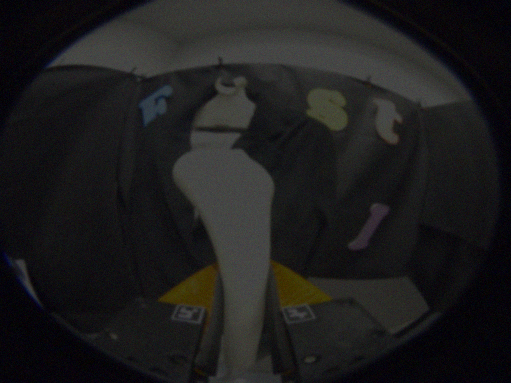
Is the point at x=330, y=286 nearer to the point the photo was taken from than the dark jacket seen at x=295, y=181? no
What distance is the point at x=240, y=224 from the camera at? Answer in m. 0.124 m
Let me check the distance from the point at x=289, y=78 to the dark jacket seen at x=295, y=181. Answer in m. 0.723 m
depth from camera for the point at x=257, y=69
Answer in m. 0.673 m
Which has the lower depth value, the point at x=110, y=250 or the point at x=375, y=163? the point at x=375, y=163
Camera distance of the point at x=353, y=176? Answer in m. 0.646 m
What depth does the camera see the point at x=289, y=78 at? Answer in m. 0.647 m
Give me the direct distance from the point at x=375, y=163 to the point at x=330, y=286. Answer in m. 0.592 m
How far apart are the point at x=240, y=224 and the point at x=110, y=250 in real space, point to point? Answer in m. 1.175 m
